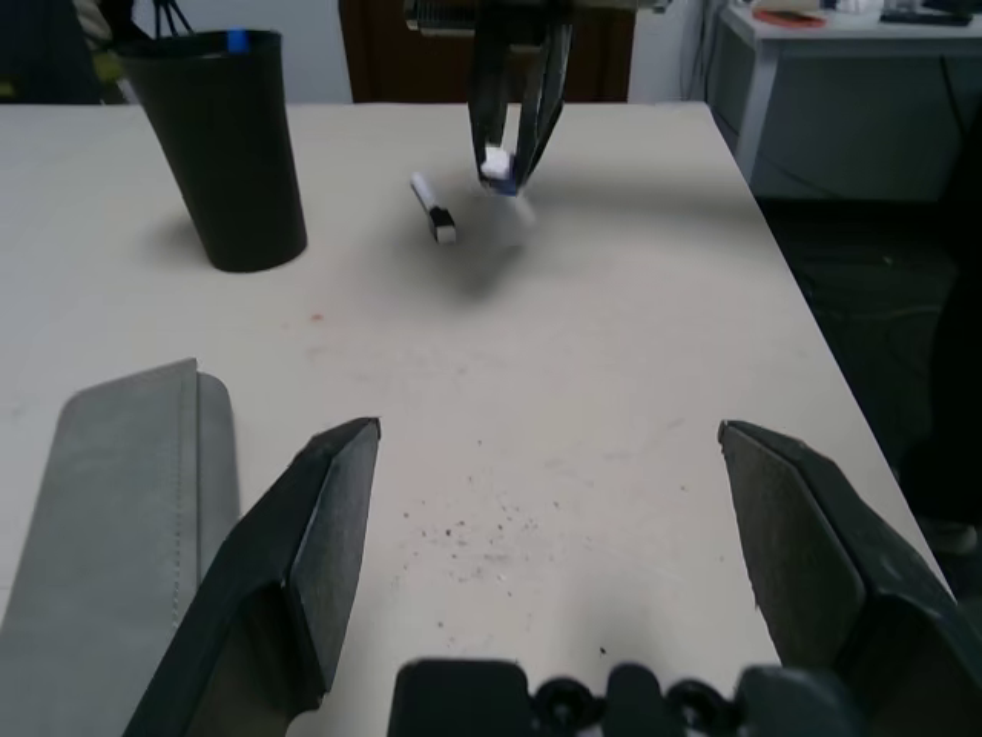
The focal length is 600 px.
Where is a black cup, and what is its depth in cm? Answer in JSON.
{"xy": [209, 99], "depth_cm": 28.1}
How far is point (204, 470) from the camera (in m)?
0.191
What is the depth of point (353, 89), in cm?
195.0
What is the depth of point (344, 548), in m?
0.096
